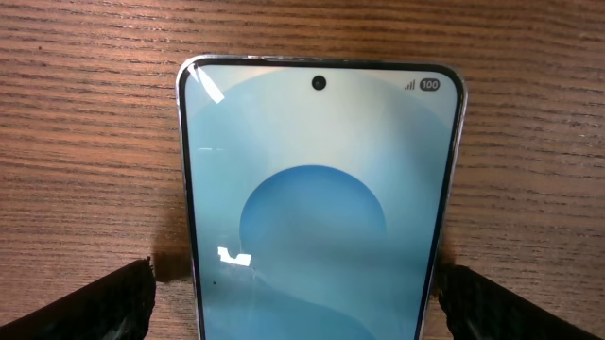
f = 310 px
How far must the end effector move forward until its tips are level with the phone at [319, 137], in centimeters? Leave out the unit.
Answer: 0.5
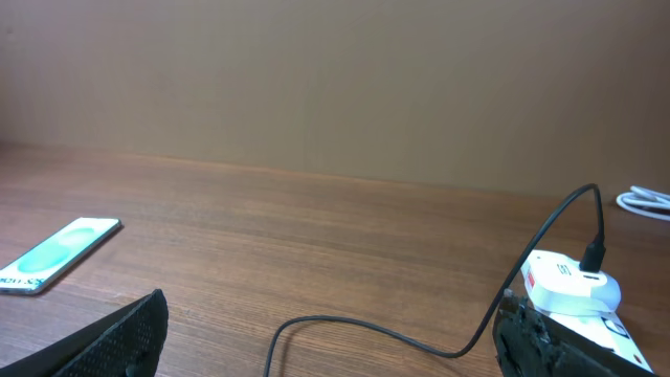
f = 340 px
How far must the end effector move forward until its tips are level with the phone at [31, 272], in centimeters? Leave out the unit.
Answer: 22.9
